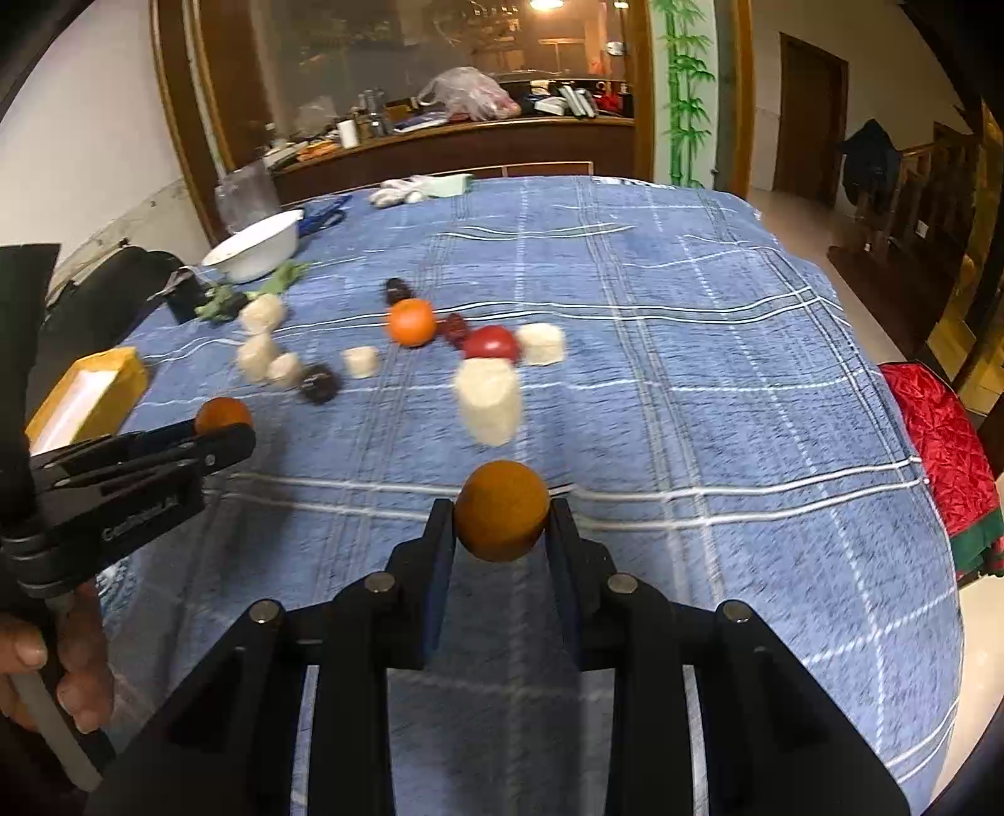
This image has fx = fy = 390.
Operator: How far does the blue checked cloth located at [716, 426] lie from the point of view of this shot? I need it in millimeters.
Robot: 173 millimeters
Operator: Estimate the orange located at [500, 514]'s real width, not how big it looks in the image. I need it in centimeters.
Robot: 2.5 centimeters
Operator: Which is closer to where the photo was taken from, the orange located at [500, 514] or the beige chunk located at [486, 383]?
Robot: The orange
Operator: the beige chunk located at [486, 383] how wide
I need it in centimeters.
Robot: 2.8 centimeters
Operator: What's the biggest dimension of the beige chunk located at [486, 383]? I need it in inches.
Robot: 1.6 inches
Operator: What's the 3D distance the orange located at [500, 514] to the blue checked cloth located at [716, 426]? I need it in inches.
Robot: 5.2 inches
